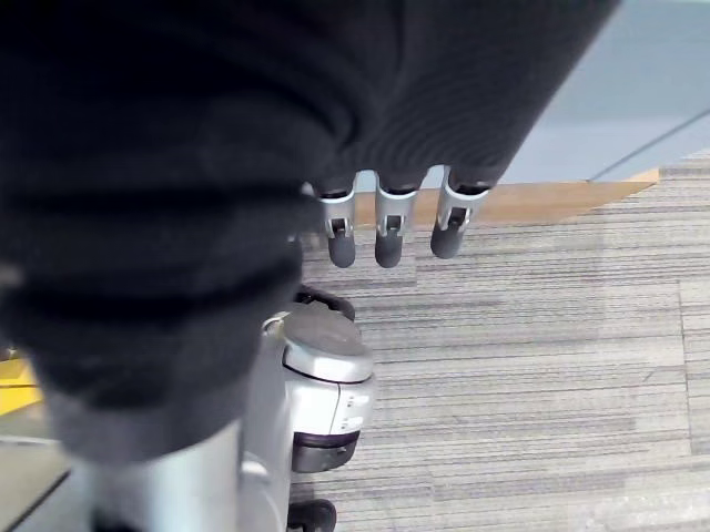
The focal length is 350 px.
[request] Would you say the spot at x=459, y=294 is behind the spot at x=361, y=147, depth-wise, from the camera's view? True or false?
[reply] true
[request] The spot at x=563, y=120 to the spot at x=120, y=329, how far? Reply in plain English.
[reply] Close to 317 mm.
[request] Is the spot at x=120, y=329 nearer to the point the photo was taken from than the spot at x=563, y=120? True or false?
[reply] true
